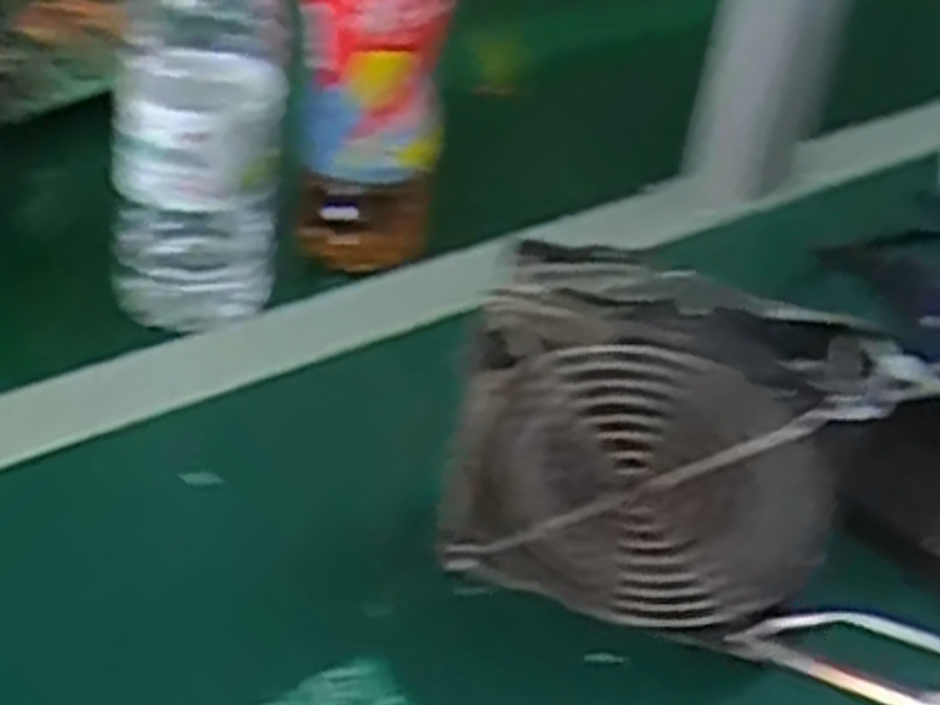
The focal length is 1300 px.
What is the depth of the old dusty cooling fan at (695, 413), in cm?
43.2
